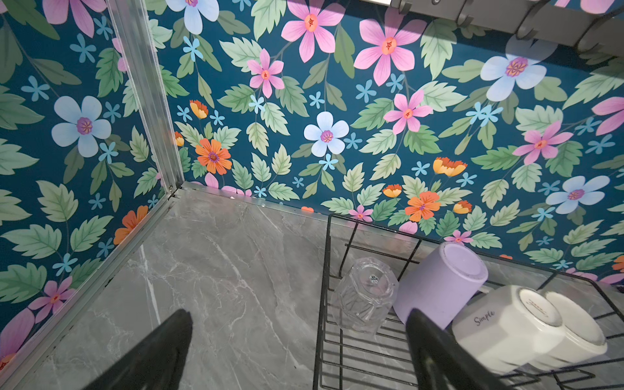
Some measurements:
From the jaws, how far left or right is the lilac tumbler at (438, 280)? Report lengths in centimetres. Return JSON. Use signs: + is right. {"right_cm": 18.5}
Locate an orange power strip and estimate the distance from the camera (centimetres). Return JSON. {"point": null, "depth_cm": null}
